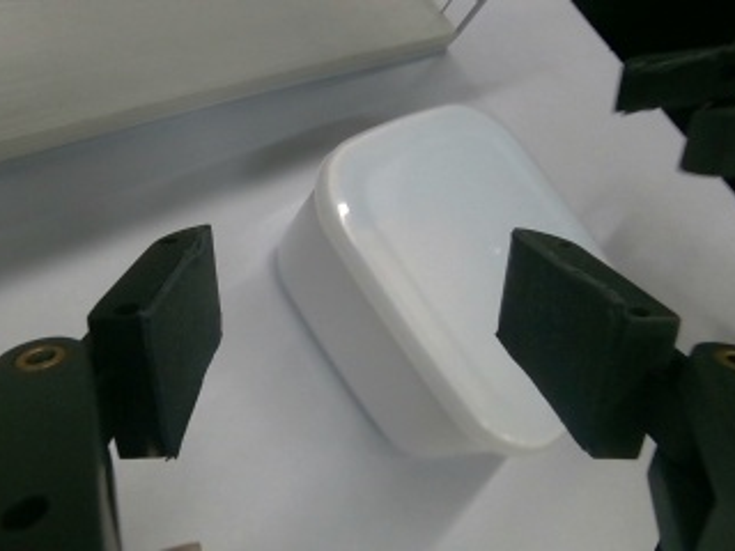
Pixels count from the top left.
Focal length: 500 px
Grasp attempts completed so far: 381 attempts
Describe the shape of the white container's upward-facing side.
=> It is a rectangle with rounded corners.
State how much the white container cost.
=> Can't tell from the photo
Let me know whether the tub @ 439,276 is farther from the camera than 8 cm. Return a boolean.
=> true
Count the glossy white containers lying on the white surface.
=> Just one
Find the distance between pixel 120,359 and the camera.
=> 6.9 cm
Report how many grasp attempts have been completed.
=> 381 grasp attempts have been completed.
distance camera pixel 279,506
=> 17.6 cm
